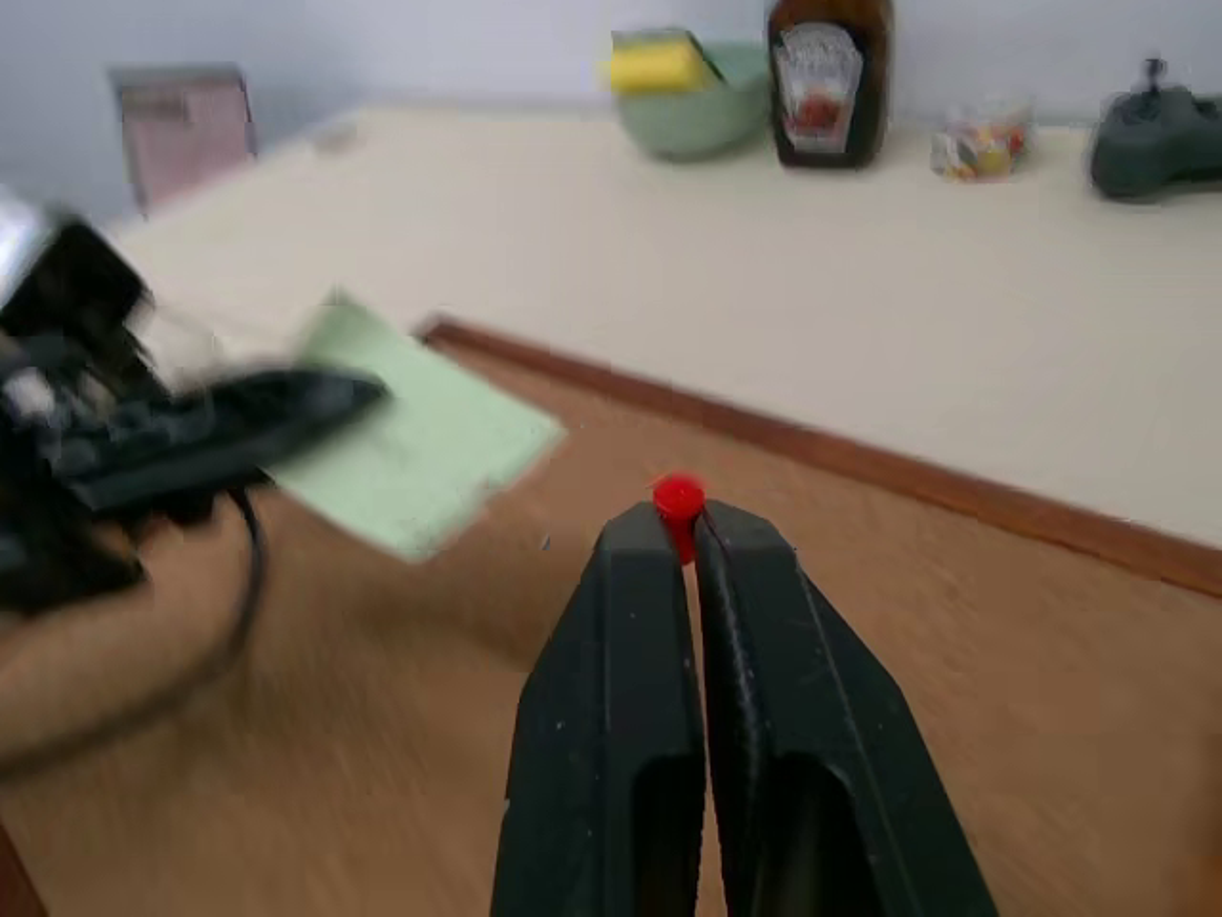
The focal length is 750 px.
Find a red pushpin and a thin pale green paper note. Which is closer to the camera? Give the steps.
Red pushpin: at (676, 495), depth ≈ 10.2 cm
Thin pale green paper note: at (405, 478), depth ≈ 19.7 cm
Compare the depths: 10.2 < 19.7
Closer: red pushpin
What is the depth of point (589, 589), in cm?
7.8
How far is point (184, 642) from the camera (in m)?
0.289
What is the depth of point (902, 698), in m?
0.066
